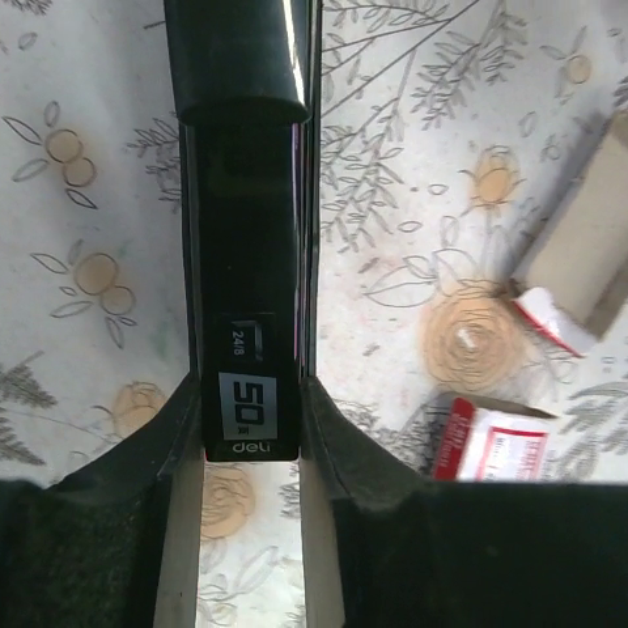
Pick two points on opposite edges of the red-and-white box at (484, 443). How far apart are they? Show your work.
Actual size ≈ 3.6 cm
Endpoints: (444, 433), (543, 458)
Apparent size = √((543 − 444)² + (458 − 433)²) = 102 px
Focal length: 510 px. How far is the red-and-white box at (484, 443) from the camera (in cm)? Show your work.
Distance from the camera = focal length × actual size / apparent size = 510 × 3.6 / 102 = 18.0 cm
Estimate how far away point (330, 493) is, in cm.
6.8
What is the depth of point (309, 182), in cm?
11.3
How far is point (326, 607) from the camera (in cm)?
7.4
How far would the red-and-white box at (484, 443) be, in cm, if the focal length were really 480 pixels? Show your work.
Distance from the camera = focal length × actual size / apparent size = 480 × 3.6 / 102 = 16.9 cm
